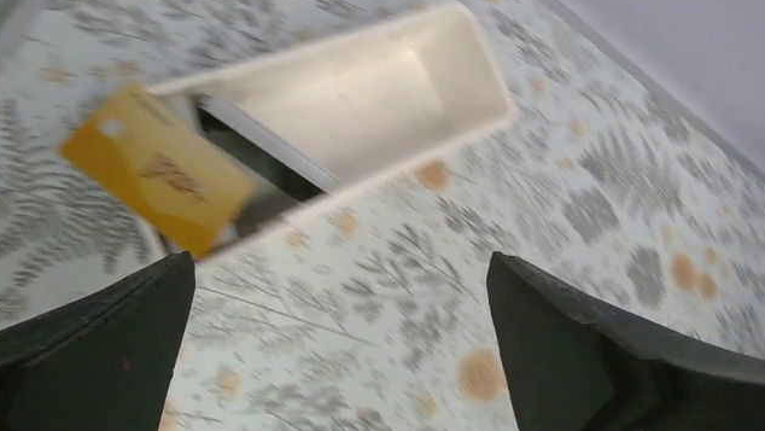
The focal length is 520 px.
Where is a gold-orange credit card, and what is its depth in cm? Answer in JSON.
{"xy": [136, 147], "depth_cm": 25.8}
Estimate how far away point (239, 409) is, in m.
0.313
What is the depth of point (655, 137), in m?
0.559
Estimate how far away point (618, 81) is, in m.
0.550
